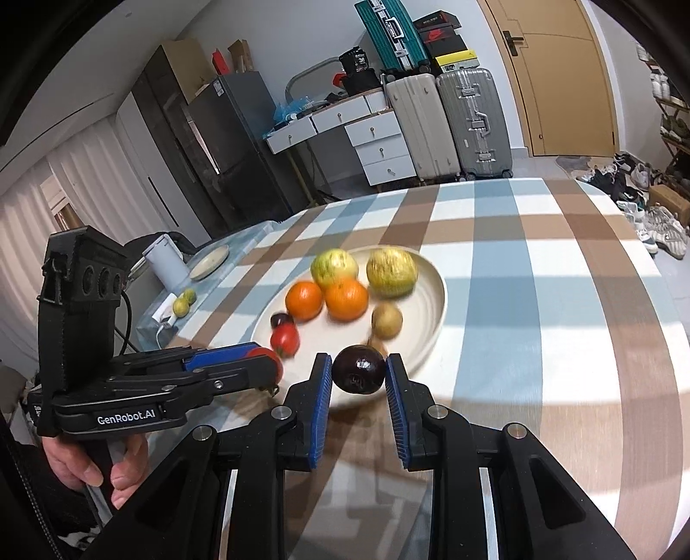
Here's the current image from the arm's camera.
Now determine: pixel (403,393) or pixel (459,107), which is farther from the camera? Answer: Pixel (459,107) is deeper.
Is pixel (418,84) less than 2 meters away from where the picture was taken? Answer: yes
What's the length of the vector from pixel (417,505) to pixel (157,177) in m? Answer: About 3.584 meters apart.
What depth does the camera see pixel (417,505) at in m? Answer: Maybe 0.120 meters.
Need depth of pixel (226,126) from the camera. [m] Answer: Pixel (226,126) sits about 1.606 meters away.
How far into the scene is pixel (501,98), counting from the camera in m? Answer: I'd say 1.353 meters.
